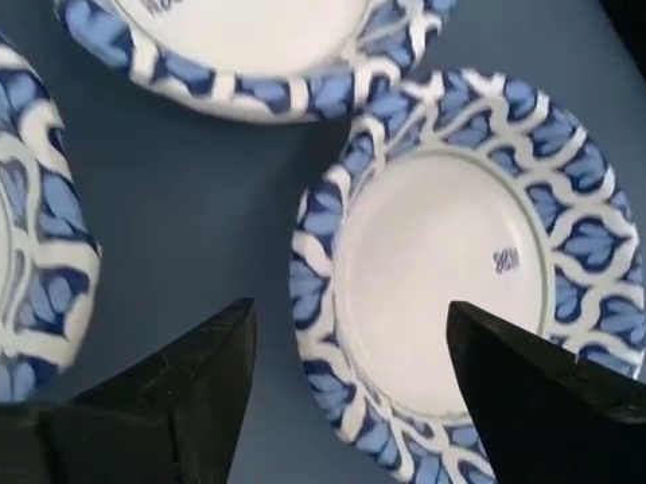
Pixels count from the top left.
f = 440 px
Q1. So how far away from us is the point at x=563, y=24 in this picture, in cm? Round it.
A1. 29 cm.

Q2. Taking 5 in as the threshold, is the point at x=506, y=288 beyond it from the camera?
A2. Yes.

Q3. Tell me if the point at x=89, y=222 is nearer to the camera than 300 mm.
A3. Yes.

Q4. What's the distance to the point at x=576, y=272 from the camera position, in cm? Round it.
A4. 23 cm.

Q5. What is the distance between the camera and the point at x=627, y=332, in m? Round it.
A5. 0.22 m.

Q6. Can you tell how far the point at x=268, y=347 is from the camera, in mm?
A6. 192 mm.

